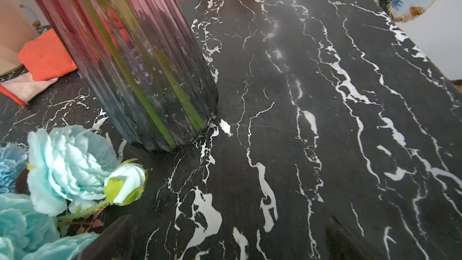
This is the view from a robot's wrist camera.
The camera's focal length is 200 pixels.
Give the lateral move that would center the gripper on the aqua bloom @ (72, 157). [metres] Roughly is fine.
Approximately 0.11 metres left.
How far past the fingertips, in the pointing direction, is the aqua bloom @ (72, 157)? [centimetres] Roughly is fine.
5 centimetres along the approach axis.
